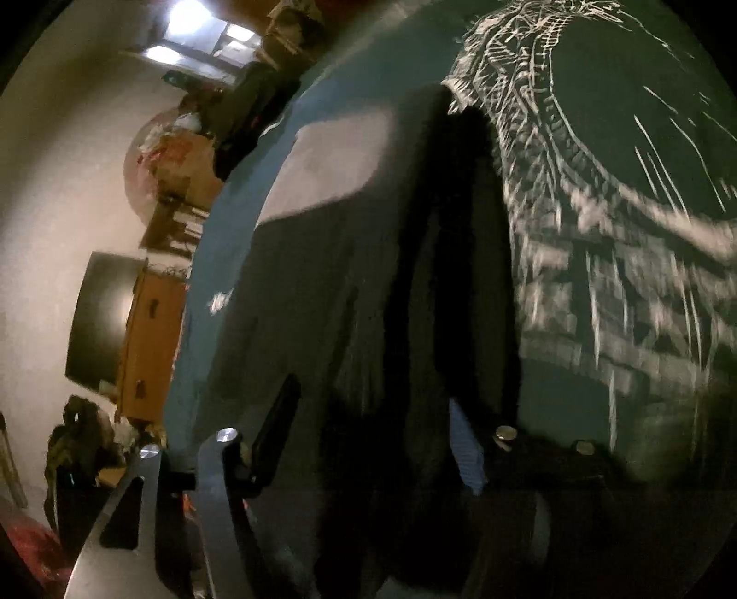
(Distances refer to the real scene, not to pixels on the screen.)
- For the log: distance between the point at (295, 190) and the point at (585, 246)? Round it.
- 20cm
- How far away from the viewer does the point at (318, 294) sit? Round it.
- 15cm
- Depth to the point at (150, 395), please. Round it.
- 111cm
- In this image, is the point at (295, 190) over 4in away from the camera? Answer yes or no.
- Yes
